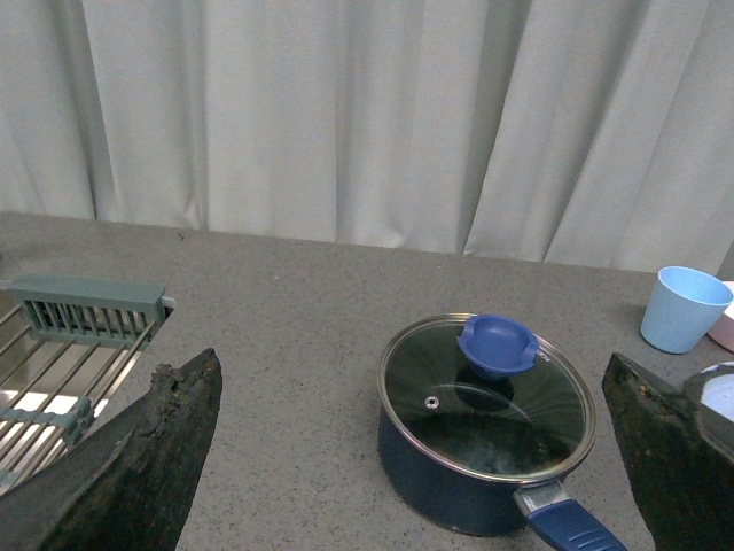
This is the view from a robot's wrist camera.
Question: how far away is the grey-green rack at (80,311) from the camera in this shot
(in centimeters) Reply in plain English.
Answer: In camera coordinates, the grey-green rack at (80,311) has a depth of 59.1 cm.

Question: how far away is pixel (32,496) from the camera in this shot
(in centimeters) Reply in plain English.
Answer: In camera coordinates, pixel (32,496) has a depth of 6.0 cm.

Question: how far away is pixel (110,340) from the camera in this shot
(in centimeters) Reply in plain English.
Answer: In camera coordinates, pixel (110,340) has a depth of 59.8 cm.

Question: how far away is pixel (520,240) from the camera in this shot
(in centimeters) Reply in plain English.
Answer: In camera coordinates, pixel (520,240) has a depth of 69.0 cm.

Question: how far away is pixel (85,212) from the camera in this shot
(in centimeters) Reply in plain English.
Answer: In camera coordinates, pixel (85,212) has a depth of 72.8 cm.

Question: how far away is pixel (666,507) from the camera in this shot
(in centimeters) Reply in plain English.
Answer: In camera coordinates, pixel (666,507) has a depth of 8.0 cm.

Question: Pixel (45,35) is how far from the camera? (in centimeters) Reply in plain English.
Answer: In this image, the depth of pixel (45,35) is roughly 58.1 cm.

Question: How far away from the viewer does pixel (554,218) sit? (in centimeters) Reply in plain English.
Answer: Pixel (554,218) appears at a camera distance of 67.1 cm.

